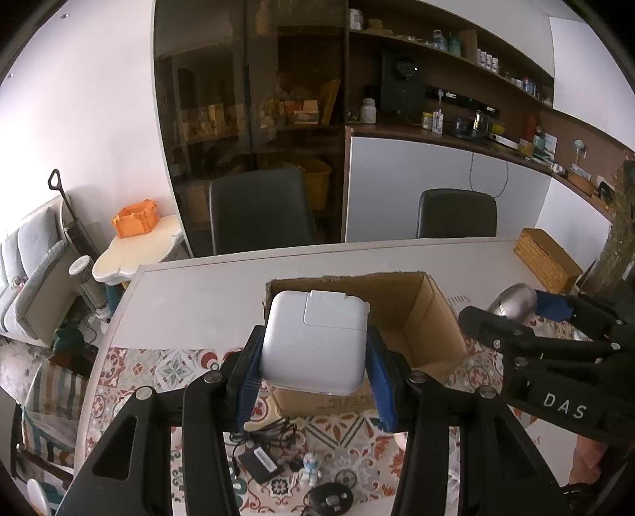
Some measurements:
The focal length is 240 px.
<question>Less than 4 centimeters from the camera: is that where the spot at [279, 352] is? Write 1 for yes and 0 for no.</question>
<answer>0</answer>
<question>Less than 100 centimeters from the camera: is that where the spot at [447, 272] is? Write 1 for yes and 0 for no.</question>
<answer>1</answer>
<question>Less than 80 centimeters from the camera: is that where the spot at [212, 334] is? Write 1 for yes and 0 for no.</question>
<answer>1</answer>
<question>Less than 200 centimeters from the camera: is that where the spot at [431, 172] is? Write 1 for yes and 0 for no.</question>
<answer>1</answer>
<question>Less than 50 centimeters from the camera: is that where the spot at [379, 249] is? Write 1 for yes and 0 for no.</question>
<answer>0</answer>
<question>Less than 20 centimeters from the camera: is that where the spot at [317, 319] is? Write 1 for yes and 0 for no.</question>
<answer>1</answer>
